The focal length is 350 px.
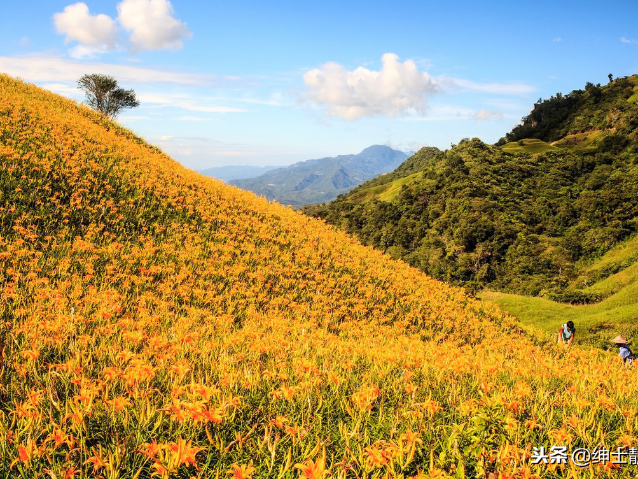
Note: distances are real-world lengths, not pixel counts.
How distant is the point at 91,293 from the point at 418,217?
7624 cm

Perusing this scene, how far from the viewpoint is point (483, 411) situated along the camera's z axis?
2.20 metres

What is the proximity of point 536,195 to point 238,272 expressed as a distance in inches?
2937

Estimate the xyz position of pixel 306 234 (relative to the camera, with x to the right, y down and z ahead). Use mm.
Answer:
(-406, -157, 11975)

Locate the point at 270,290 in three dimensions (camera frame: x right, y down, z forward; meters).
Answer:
(-1.08, 1.13, 7.91)

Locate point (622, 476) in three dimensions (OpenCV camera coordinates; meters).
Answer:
(1.62, 1.26, 1.90)

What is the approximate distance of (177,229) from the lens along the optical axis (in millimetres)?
8810

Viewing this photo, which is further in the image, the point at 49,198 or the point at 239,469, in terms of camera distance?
the point at 49,198

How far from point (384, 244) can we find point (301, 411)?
71224 millimetres

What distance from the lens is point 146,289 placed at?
6.22 m

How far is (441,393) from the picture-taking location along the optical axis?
2.84 metres

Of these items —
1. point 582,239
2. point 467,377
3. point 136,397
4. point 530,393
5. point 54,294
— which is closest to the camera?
point 136,397

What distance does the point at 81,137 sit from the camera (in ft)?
37.9

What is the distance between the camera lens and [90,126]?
13807mm

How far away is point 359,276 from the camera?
1015cm

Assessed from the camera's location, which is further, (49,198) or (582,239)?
(582,239)

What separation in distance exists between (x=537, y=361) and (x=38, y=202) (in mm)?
9505

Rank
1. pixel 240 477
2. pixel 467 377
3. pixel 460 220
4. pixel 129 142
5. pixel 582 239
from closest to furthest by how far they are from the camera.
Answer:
pixel 240 477 < pixel 467 377 < pixel 129 142 < pixel 582 239 < pixel 460 220

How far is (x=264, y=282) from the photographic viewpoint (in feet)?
26.4

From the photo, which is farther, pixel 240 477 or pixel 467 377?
pixel 467 377

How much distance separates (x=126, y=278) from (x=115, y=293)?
1062 millimetres

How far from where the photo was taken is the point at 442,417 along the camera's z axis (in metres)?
2.42

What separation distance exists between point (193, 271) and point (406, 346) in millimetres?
4456
